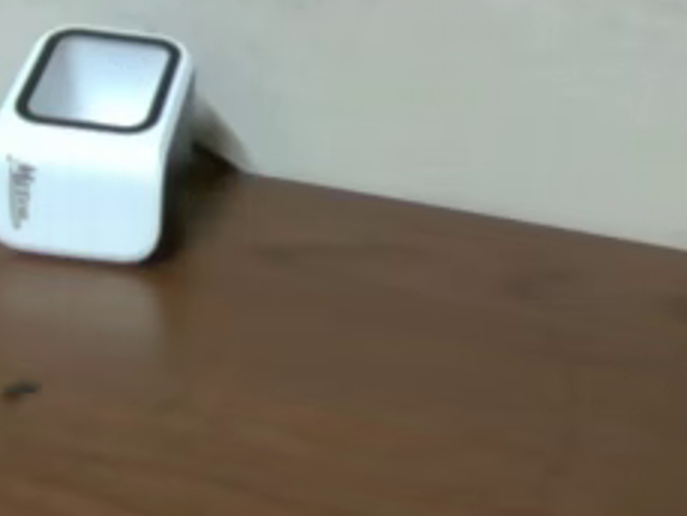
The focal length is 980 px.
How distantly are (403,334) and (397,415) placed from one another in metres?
0.071

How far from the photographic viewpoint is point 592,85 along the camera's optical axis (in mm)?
575

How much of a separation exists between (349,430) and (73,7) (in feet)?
1.163

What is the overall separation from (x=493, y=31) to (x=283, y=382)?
10.28 inches

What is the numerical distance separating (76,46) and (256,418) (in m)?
0.255

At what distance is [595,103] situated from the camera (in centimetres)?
57.8

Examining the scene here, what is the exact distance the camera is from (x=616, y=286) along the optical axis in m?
0.546

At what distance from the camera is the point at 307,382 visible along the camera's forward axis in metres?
0.432

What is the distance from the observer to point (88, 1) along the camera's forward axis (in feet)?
2.030

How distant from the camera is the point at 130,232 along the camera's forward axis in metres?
0.502

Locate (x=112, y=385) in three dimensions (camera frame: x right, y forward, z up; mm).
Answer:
(-97, 417, -55)

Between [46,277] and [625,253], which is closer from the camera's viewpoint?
[46,277]

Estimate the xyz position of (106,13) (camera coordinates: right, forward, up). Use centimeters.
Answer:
(-14.2, 62.0, 14.7)

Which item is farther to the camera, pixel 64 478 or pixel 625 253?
pixel 625 253

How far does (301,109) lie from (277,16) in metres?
0.057

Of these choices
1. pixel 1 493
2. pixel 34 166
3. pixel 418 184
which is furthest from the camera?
pixel 418 184

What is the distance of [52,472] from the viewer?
364 mm

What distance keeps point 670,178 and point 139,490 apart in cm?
38.1

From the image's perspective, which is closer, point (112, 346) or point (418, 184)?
point (112, 346)

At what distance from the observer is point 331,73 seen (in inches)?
23.82

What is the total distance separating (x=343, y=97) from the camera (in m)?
0.610

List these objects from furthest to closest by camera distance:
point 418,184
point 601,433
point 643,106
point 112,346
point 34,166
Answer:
point 418,184 > point 643,106 > point 34,166 > point 112,346 > point 601,433

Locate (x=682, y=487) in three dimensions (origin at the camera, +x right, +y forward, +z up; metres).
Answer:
(0.141, 0.387, -0.095)
